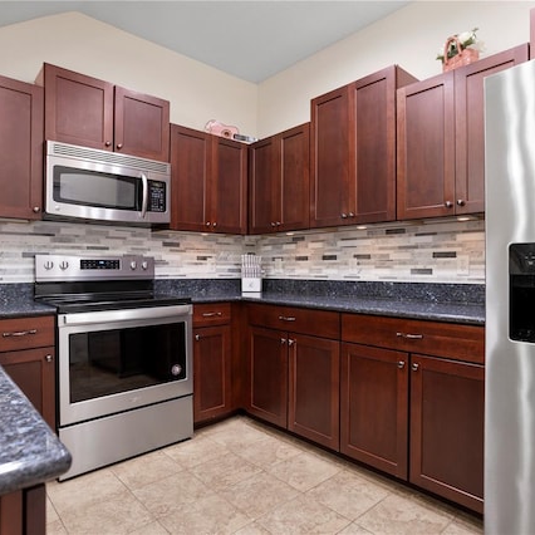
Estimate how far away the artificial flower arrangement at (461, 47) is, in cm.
224.2
